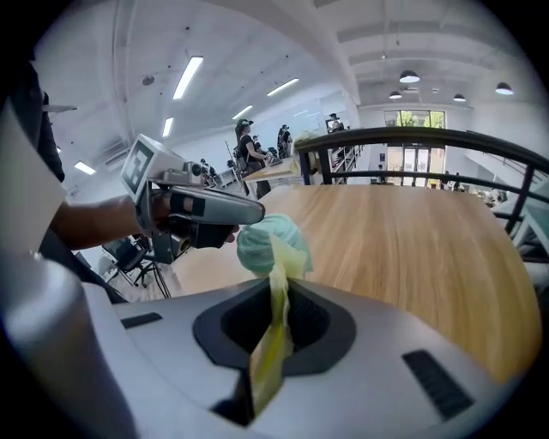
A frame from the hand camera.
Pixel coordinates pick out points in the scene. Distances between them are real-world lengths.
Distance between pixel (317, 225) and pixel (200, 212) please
It's about 37.1cm.
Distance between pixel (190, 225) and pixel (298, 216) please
It's about 40.2cm.
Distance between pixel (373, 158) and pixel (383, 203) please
It's about 599.5cm.
